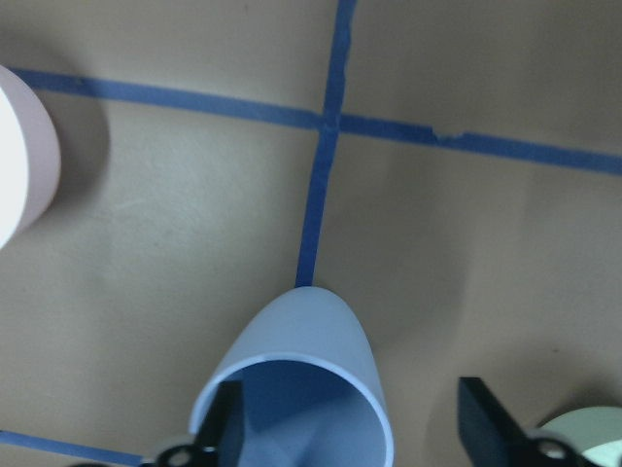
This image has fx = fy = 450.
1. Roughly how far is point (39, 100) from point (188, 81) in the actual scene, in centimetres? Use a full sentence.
Measured point to point, point (39, 100) and point (188, 81) are 8.7 centimetres apart.
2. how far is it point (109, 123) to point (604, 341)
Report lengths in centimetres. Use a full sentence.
The distance separating point (109, 123) and point (604, 341) is roughly 34.2 centimetres.
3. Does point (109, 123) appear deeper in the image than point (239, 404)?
Yes.
